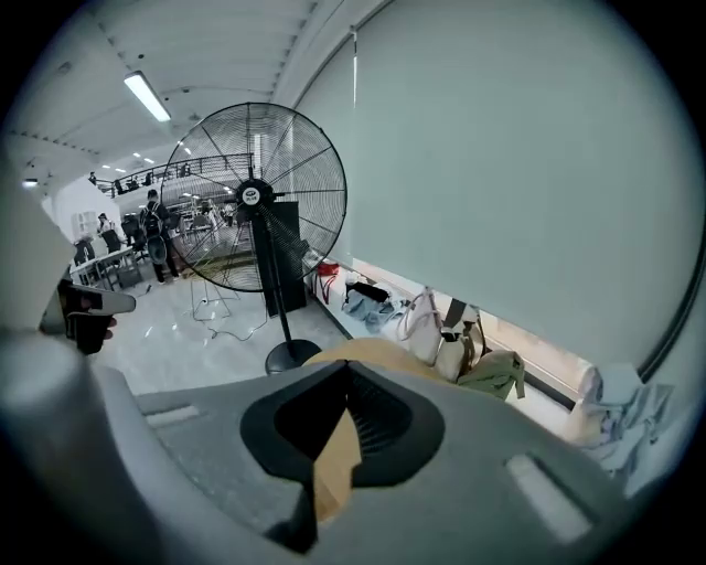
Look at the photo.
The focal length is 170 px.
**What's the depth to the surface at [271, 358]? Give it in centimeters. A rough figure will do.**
The depth is 106 centimeters.

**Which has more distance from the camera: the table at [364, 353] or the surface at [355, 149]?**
The surface at [355, 149] is further away.

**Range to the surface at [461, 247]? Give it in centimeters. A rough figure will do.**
Close to 61 centimeters.

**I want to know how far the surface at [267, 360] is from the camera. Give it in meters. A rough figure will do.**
I'd say 1.05 meters.

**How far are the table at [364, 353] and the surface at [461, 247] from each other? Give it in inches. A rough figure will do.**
Looks like 24 inches.

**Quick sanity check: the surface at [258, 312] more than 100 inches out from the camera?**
No

